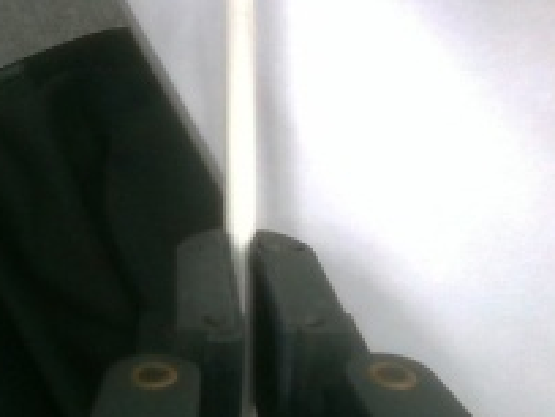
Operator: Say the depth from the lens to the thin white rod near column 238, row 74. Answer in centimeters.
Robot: I'd estimate 12.3 centimeters.
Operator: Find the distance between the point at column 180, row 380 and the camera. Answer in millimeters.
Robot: About 65 millimeters from the camera.
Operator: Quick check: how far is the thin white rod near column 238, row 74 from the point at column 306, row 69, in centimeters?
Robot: Roughly 1.4 centimeters.
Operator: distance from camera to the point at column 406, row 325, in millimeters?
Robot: The point at column 406, row 325 sits about 110 millimeters away.
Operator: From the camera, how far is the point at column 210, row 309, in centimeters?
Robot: 7.7 centimeters from the camera.
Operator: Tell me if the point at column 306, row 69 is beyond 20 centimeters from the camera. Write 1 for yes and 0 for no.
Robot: 0
